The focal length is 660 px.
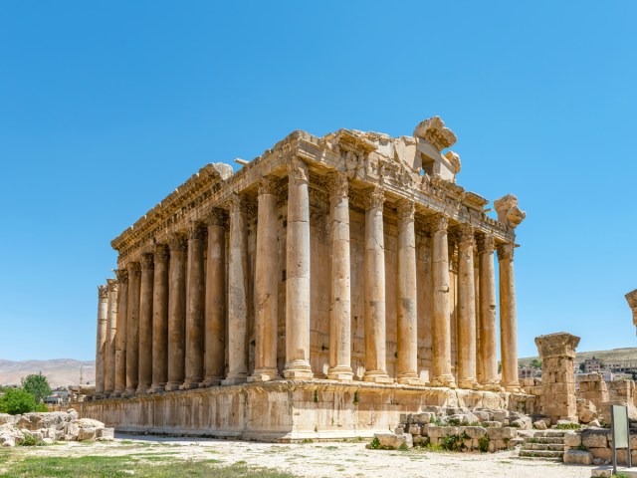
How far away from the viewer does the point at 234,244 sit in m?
23.5

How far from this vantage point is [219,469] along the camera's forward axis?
39.2 ft

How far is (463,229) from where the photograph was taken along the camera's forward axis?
2814 cm

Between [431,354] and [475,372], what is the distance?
1.89 meters

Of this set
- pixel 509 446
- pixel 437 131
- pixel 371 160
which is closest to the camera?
pixel 509 446

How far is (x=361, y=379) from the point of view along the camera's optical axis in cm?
2289

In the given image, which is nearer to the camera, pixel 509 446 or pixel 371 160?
pixel 509 446

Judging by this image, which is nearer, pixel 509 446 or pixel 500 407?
pixel 509 446

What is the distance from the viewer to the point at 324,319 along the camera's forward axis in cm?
2317

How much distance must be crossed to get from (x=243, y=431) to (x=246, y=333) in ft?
13.4

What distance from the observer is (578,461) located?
13258 mm

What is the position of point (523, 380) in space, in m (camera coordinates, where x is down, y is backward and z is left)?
(6.58, -30.73, -9.49)

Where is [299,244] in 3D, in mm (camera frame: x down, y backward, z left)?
(169, -20438, 599)

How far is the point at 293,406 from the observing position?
1873 cm

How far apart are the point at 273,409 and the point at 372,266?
19.7ft

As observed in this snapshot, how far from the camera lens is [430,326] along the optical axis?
27.5m

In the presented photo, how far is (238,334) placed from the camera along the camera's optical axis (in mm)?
22828

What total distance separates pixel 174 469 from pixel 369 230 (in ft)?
41.5

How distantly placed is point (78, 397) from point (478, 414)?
33505 millimetres

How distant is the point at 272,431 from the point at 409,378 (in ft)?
19.6

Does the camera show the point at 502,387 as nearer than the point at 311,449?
No

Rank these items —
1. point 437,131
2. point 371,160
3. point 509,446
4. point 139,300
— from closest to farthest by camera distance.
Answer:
point 509,446 < point 371,160 < point 437,131 < point 139,300

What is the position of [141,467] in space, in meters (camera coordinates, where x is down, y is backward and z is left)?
(4.23, -12.27, 3.27)
